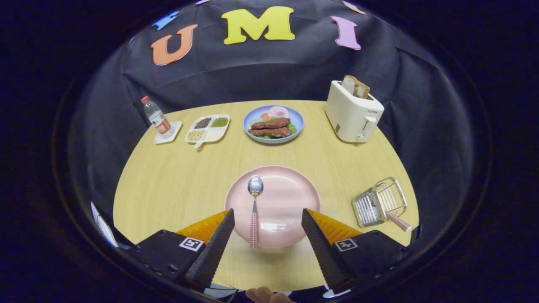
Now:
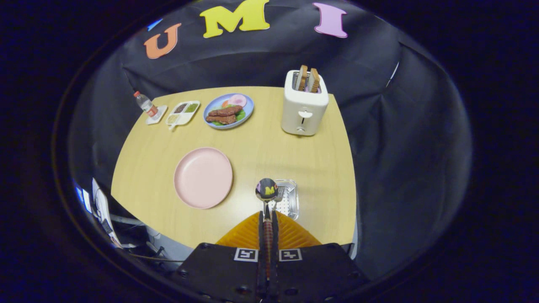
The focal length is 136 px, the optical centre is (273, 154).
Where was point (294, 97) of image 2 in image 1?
[360, 103]
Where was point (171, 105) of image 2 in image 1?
[187, 121]
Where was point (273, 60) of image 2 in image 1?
[299, 73]
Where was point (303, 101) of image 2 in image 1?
[368, 106]
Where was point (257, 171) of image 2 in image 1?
[335, 185]
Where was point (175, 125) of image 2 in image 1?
[202, 143]
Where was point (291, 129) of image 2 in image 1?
[350, 137]
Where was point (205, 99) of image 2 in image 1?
[235, 113]
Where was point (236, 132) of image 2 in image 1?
[293, 145]
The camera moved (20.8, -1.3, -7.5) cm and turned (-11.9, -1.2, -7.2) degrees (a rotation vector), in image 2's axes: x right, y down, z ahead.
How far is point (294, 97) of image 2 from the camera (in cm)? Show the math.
In image 1: (360, 103)
Lens distortion: too large to triangulate
Depth by eye ≈ 31.5 cm
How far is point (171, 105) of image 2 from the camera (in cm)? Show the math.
In image 1: (187, 121)
Lens distortion: too large to triangulate
Depth by eye ≈ 54.1 cm
